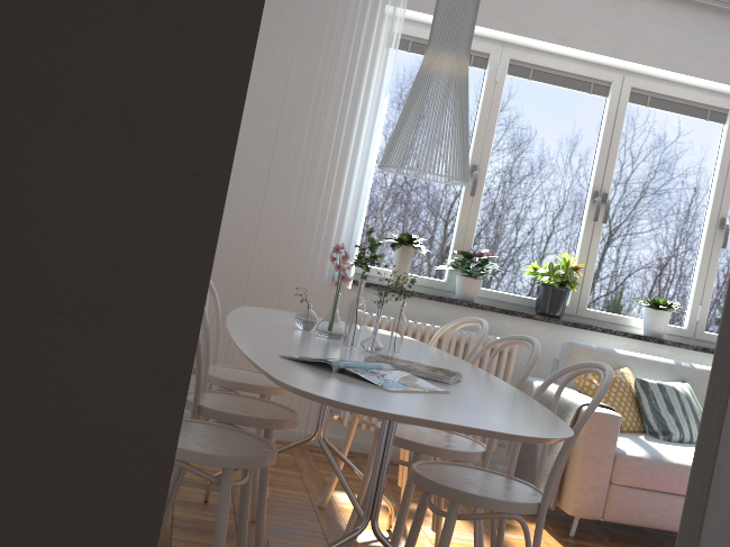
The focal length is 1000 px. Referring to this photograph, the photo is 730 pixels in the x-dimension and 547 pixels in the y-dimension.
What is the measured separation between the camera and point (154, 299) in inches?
26.5

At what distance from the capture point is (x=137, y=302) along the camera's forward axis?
67 centimetres

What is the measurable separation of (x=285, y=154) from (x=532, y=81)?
1587mm

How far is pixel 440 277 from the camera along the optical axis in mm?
5827

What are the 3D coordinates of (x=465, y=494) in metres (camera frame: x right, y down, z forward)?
(0.27, 0.60, 2.73)

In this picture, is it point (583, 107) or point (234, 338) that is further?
point (583, 107)

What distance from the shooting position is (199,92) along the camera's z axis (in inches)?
26.4

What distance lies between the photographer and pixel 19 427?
0.66 m

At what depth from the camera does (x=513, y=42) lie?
5.73 meters

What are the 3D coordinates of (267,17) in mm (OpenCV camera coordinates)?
(-517, -1362, 5255)

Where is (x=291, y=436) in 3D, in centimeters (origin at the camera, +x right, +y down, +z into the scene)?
(-40, 88, 542)

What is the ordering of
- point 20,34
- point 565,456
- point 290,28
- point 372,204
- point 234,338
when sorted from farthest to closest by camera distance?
point 372,204 > point 290,28 > point 234,338 > point 565,456 > point 20,34

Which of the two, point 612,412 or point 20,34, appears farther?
point 612,412

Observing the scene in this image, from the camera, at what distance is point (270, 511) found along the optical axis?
13.2 feet

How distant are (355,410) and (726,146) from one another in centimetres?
453

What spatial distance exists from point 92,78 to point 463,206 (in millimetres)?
5187

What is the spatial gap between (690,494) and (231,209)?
4.56 m

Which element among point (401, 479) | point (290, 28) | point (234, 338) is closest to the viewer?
point (234, 338)

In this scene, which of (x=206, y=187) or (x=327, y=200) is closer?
(x=206, y=187)

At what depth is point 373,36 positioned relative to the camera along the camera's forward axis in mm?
5353

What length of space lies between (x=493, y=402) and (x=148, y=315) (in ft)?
7.01

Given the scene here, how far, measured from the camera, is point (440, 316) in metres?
5.58

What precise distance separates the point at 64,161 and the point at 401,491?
12.7 feet
